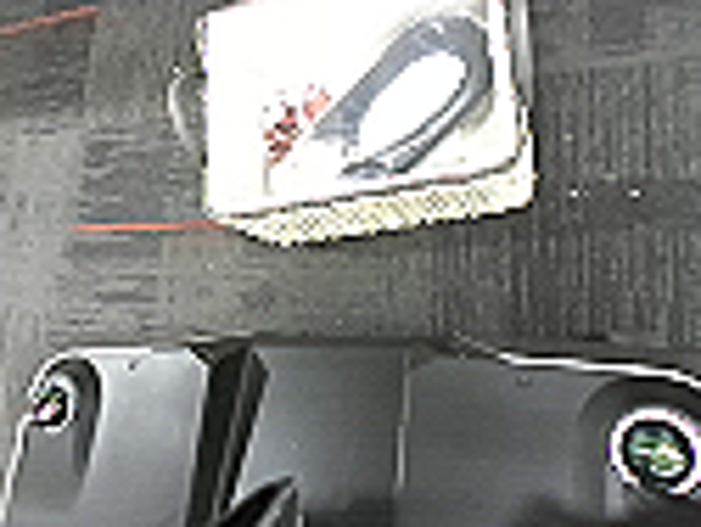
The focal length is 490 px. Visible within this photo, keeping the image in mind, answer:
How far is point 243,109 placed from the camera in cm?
68.9

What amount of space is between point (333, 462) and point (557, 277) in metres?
0.358

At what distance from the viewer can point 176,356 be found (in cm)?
48.3

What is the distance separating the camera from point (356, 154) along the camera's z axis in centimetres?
64.9

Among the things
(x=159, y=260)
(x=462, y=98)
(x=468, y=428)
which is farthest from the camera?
(x=159, y=260)

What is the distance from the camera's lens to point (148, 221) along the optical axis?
869mm

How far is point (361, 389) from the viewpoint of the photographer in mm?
440

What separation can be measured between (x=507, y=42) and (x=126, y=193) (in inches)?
27.42

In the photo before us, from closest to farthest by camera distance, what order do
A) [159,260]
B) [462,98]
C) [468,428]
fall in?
[468,428]
[462,98]
[159,260]

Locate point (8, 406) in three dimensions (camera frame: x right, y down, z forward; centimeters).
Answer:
(-62.0, 26.1, 92.9)

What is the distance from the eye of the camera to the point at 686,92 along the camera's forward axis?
0.568m

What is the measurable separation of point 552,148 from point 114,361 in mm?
569

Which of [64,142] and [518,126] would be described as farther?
[64,142]

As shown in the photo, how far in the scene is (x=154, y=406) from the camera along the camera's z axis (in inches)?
18.61

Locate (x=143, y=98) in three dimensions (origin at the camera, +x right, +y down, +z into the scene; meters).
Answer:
(-0.373, -0.299, 0.914)

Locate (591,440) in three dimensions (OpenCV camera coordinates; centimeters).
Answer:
(16.1, 11.8, 31.4)

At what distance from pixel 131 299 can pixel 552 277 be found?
677 mm

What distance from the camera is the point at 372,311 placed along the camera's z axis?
0.687 m

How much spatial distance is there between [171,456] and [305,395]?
0.131 meters

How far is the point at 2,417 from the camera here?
92.9cm

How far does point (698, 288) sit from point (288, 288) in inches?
21.06
